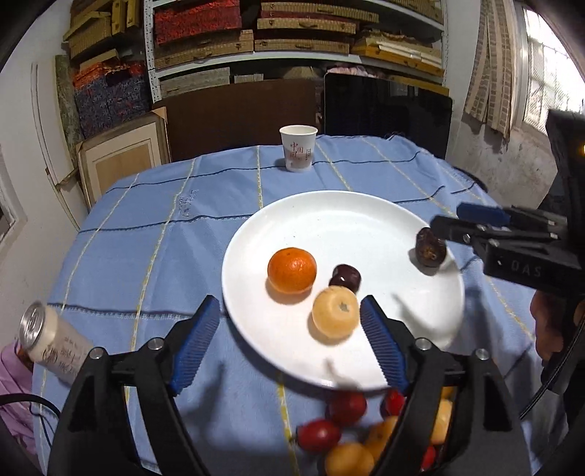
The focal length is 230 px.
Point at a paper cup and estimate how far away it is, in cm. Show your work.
Pixel: (298, 147)
Edge pixels: (282, 148), (314, 148)
Span in the image = 314 - 282 = 32 px
True span ≈ 6.0 cm
Depth = focal length · true span / span in the image = 230 · 6.0 / 32 = 43.1 cm
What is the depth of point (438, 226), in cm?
14.8
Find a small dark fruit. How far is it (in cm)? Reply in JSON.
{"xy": [346, 275], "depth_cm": 20.4}
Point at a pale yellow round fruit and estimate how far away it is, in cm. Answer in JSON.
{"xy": [335, 311], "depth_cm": 17.3}
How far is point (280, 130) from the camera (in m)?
0.396
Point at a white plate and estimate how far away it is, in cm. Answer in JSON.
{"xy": [366, 219], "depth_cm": 29.7}
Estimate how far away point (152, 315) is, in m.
0.205
